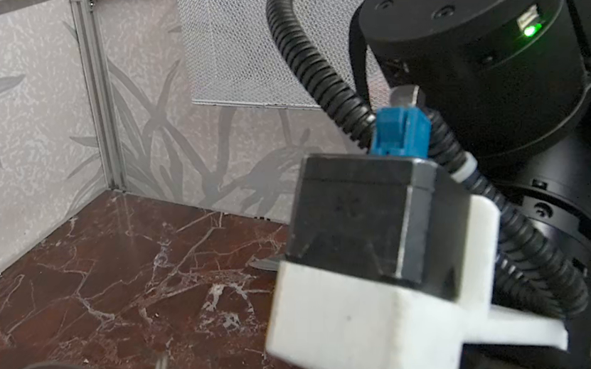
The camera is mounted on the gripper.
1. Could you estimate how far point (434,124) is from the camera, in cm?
12.6 centimeters
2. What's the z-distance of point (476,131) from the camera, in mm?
181 millimeters
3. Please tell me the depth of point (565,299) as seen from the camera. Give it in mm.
158 millimeters
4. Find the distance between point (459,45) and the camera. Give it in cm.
16.0 centimeters
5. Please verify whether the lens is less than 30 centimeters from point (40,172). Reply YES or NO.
NO
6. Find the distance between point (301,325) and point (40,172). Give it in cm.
79.4 centimeters
